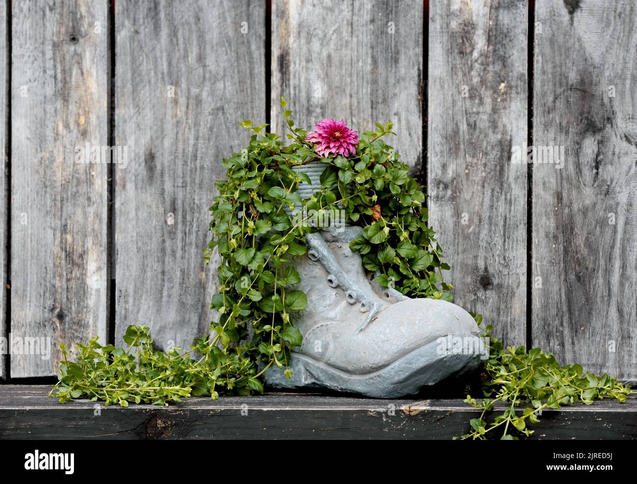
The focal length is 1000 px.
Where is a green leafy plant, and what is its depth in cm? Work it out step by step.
Position in the image: (273, 290)
Endpoints: (63, 348), (629, 393)
Span in the image = √((629 - 63)² + (393 - 348)²) = 568 px
Actual span ≈ 68.2 cm
Distance = focal length × actual span / span in the image = 1000 × 68.2 / 568 = 120.1 cm
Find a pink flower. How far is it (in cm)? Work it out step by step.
Position in the image: (333, 138)
Endpoints: (308, 133), (357, 144)
Span in the image = √((357 - 308)² + (144 - 133)²) = 50 px
Actual span ≈ 6.1 cm
Distance = focal length × actual span / span in the image = 1000 × 6.1 / 50 = 122.0 cm
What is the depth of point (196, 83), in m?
1.373
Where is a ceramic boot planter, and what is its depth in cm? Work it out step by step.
Position in the image: (368, 326)
Endpoints: (292, 263), (458, 374)
Span in the image = √((458 - 292)² + (374 - 263)²) = 200 px
Actual span ≈ 23.0 cm
Distance = focal length × actual span / span in the image = 1000 × 23.0 / 200 = 115.0 cm
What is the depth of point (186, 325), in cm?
136.2
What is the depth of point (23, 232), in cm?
136.8
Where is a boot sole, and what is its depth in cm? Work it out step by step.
Position in the image: (379, 379)
Endpoints: (266, 381), (478, 364)
Span in the image = √((478 - 266)² + (381 - 364)²) = 213 px
Actual span ≈ 23.8 cm
Distance = focal length × actual span / span in the image = 1000 × 23.8 / 213 = 111.7 cm
